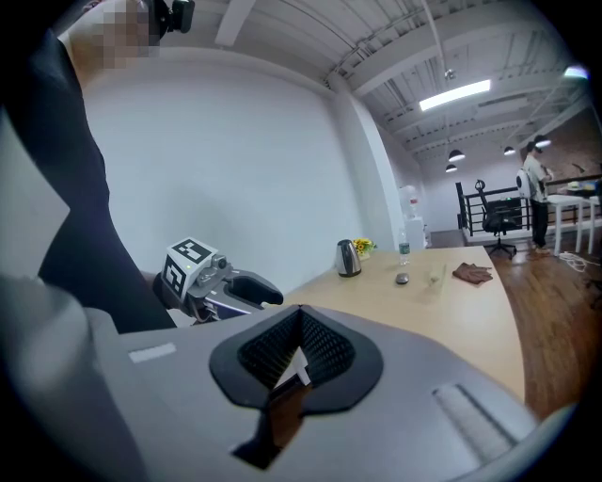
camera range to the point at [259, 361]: 6cm
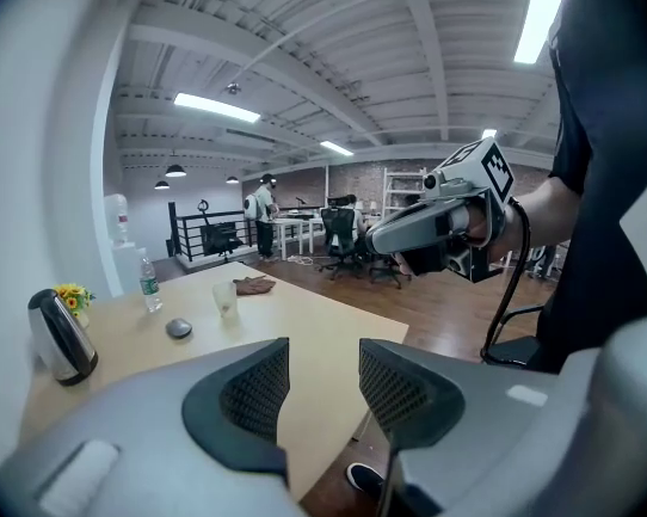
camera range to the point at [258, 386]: 7cm
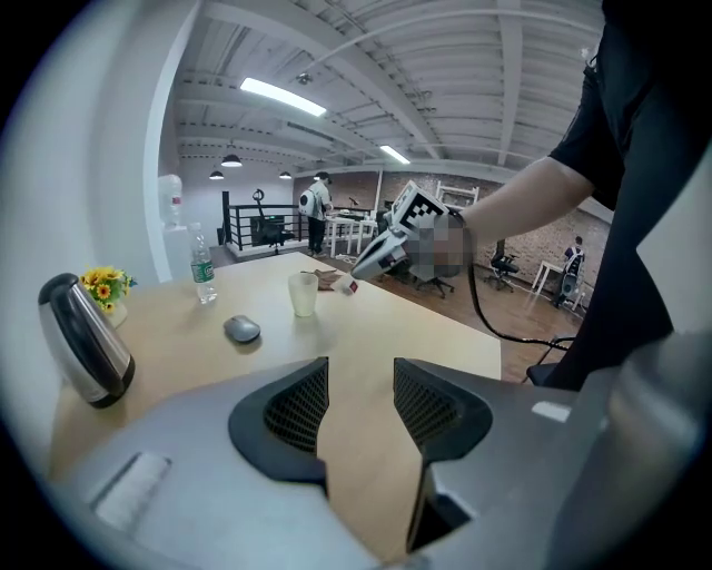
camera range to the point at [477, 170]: 334cm
